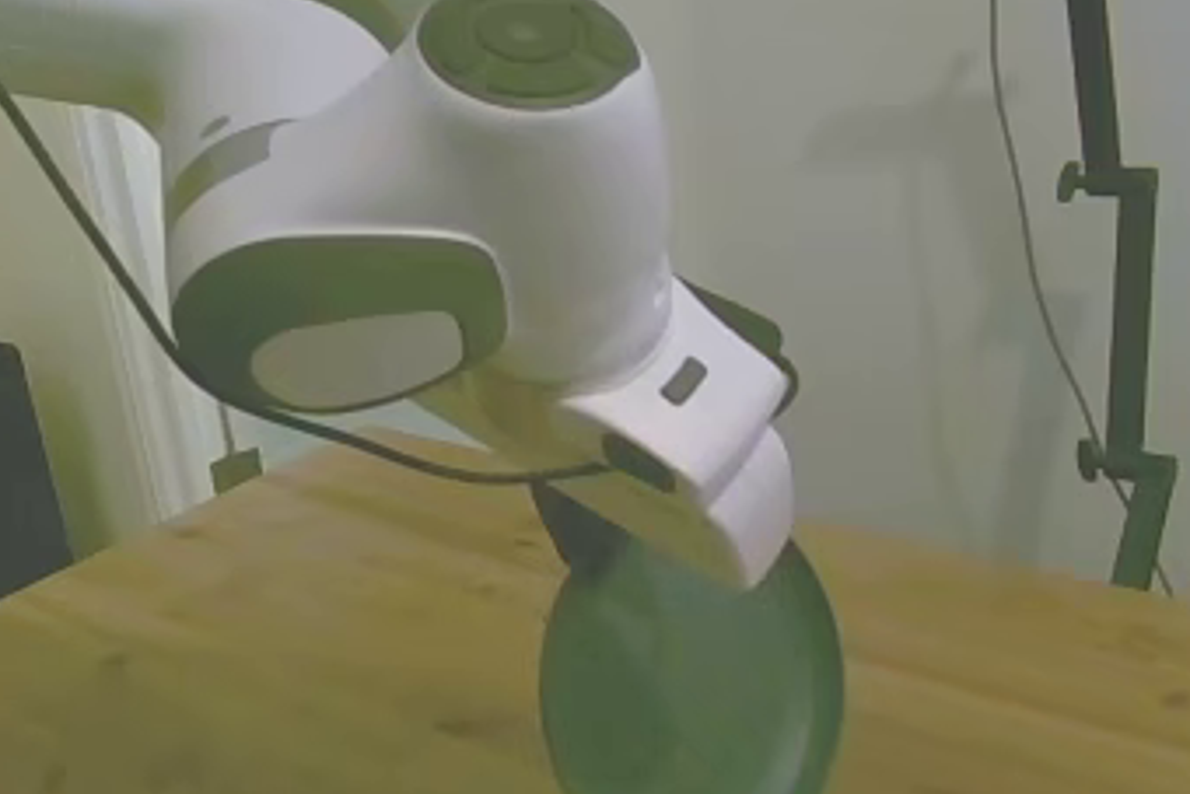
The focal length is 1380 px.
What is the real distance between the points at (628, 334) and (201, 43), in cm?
18.7
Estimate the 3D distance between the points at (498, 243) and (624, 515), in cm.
19.0
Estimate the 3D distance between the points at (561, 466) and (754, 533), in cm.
9.7
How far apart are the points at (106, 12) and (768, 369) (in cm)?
27.6
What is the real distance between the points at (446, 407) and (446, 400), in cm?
0.6
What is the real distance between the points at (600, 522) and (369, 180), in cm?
25.9
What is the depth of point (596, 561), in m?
0.665
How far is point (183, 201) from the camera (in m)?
0.459
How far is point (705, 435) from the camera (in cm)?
51.2
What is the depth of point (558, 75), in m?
0.422
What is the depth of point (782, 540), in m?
0.571
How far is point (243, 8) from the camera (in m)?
0.500
